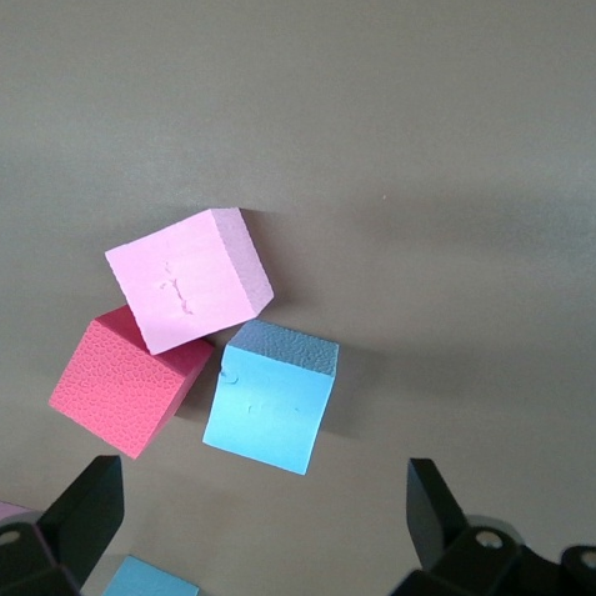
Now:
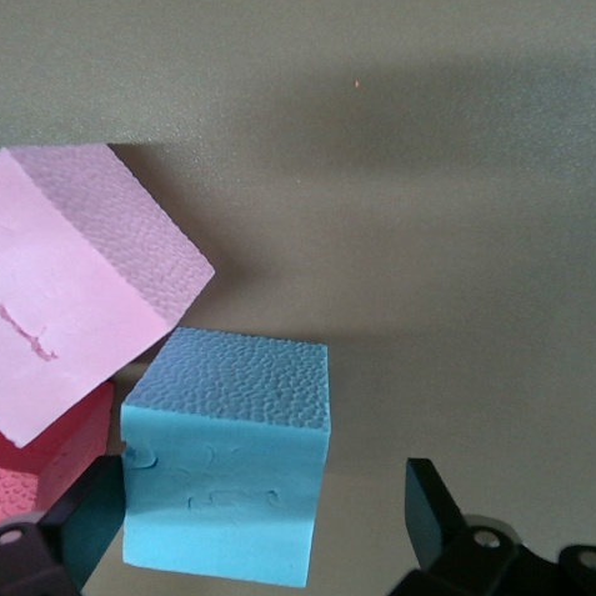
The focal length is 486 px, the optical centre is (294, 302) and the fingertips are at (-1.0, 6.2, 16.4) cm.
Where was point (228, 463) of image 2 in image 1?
[275, 388]
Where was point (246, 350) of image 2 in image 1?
[291, 336]
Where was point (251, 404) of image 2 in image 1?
[293, 359]
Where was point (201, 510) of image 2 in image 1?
[255, 414]
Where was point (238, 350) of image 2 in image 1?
[286, 335]
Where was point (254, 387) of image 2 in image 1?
[295, 353]
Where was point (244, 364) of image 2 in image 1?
[290, 342]
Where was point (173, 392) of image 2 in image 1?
[251, 345]
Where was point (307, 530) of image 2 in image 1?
[312, 437]
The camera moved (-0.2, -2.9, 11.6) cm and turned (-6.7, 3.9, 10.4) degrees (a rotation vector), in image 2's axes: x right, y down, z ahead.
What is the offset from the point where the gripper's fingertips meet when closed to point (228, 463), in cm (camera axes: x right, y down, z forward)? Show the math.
Same point in image 1: (275, 388)
Lens distortion: small
Without the rotation = (275, 388) rotated by (6.7, -3.9, -10.4) degrees = (253, 336)
Disparity in y = 336 - 463 = -127 px
Pixels from centre = 336 - 302 = 34 px
Depth = (focal length · move down - pixels from centre · move ahead) / disparity = (486 · (-2.9) - 34 · 11.6) / (-127) = (-1409.4 - 394.4) / (-127) = -1803.8 / (-127) = 14.2 cm
Right of the camera = (x - centre x) · depth / focal length = (228 - 294) · 14.2 / 486 = -1.9 cm
Down from the camera = (y - centre y) · depth / focal length = (463 - 302) · 14.2 / 486 = 4.7 cm
Offset = (right, down, depth) - fingertips = (-1.9, 4.7, 14.2) - (-1.0, 6.2, 16.4) = (-0.9, -1.5, -2.2) cm
Between the fingers? maybe
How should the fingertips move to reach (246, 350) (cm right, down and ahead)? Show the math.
Same point in image 1: (291, 336)
Lens distortion: small
Without the rotation = (291, 336) rotated by (6.7, -3.9, -10.4) degrees = (259, 282)
Disparity in y = 282 - 350 = -68 px
Pixels from centre = 282 - 302 = -20 px
Depth = (focal length · move down - pixels from centre · move ahead) / disparity = (486 · (-2.9) - (-20) · 11.6) / (-68) = (-1409.4 - (-232)) / (-68) = -1177.4 / (-68) = 17.3 cm
Right of the camera = (x - centre x) · depth / focal length = (246 - 294) · 17.3 / 486 = -1.7 cm
Down from the camera = (y - centre y) · depth / focal length = (350 - 302) · 17.3 / 486 = 1.7 cm
Offset = (right, down, depth) - fingertips = (-1.7, 1.7, 17.3) - (-1.0, 6.2, 16.4) = (-0.7, -4.5, 0.9) cm
Between the fingers? no
